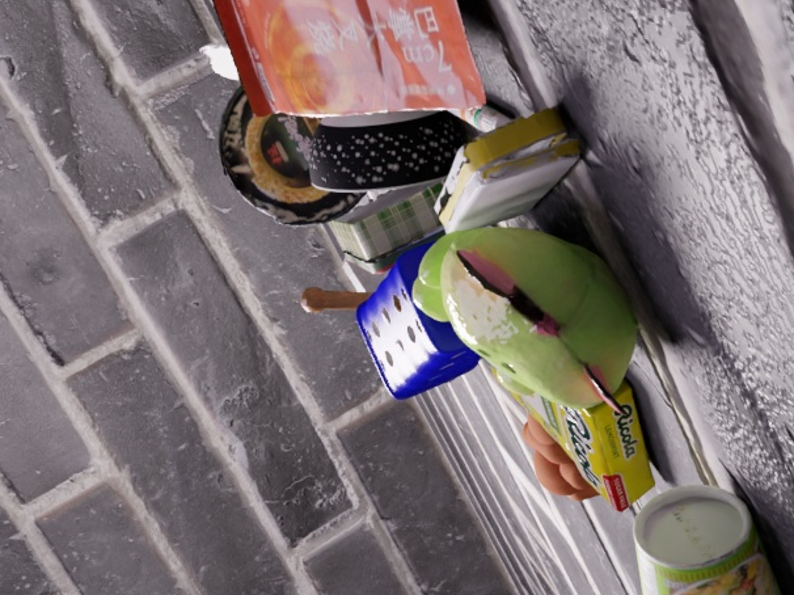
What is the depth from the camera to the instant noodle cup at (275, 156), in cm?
105.5
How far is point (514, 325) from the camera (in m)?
0.698
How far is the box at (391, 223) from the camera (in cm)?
100.6
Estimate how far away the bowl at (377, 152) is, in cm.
91.3
